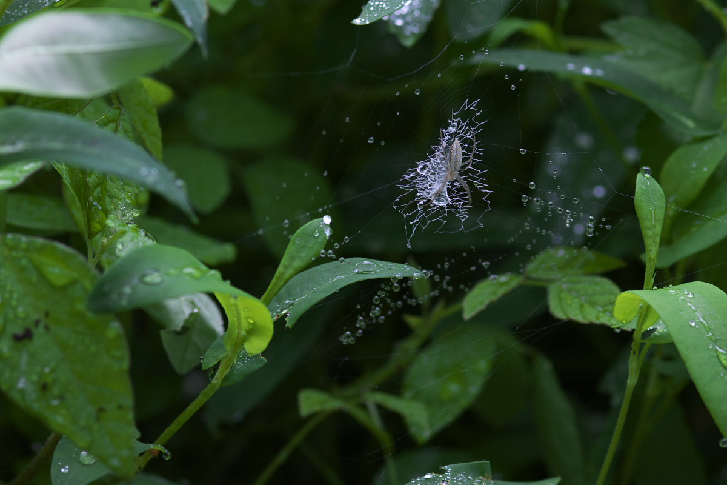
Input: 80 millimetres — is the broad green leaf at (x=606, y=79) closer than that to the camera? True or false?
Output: false
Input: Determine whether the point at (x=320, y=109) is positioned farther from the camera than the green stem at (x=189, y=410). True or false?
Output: true
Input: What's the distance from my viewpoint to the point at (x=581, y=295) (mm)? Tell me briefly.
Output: 171 millimetres or so.
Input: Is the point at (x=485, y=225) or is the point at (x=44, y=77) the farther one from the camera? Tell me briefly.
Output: The point at (x=485, y=225) is farther.
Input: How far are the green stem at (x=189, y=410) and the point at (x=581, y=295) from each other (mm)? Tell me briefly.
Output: Somewhere around 81 millimetres.
